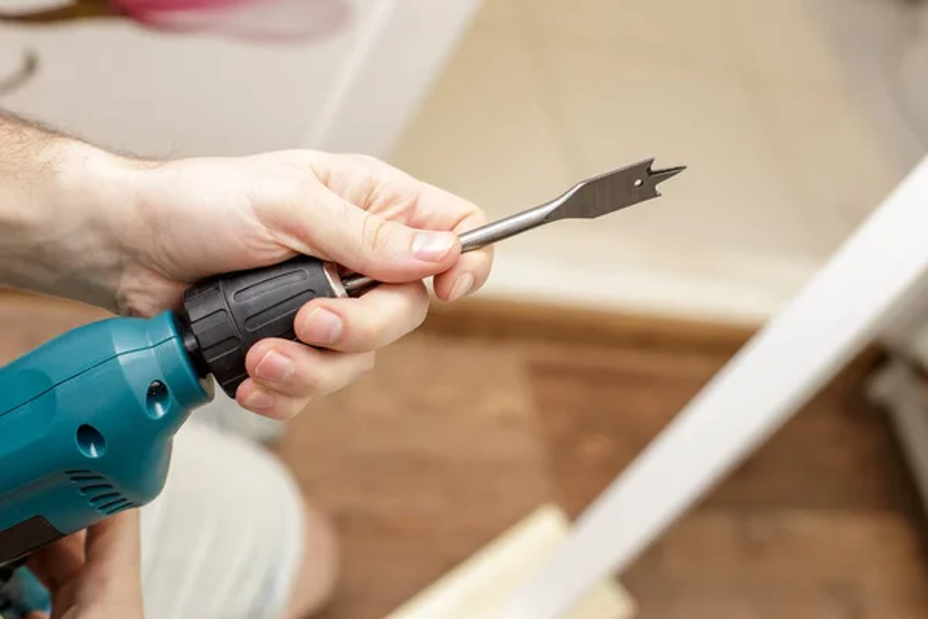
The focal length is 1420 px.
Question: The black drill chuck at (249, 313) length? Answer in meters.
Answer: roughly 0.06 m

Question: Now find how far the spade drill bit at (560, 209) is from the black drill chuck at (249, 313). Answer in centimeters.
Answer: roughly 11 cm

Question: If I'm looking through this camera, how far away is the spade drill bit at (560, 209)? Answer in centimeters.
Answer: roughly 47 cm

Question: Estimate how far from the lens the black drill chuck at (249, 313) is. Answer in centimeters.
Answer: roughly 49 cm

